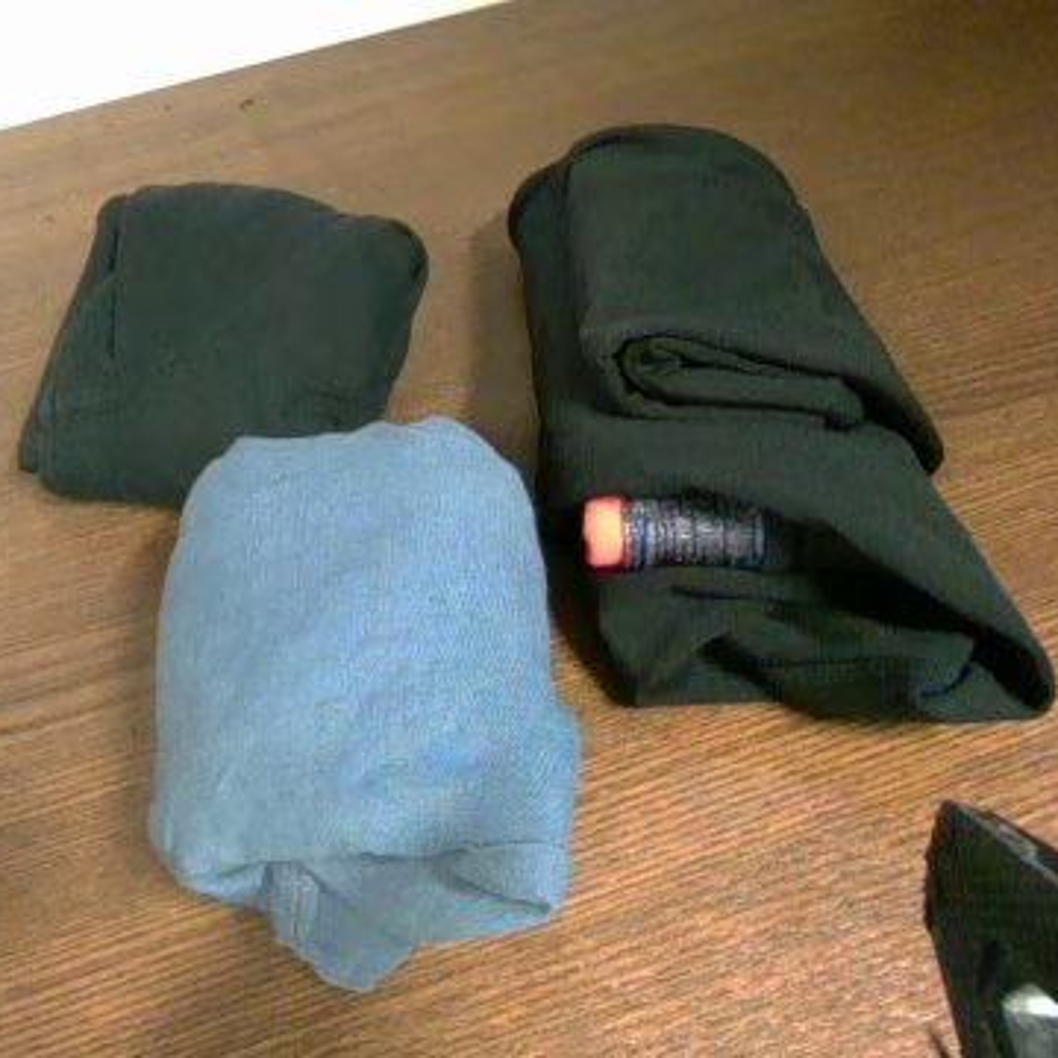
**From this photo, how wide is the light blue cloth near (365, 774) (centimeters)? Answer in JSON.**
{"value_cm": 8.9}

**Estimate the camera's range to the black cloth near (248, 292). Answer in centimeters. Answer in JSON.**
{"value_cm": 30.2}

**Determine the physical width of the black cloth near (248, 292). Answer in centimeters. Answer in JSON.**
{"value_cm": 10.8}

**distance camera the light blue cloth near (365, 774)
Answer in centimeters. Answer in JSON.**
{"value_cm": 18.3}

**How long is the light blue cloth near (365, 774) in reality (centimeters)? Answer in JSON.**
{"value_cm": 12.6}

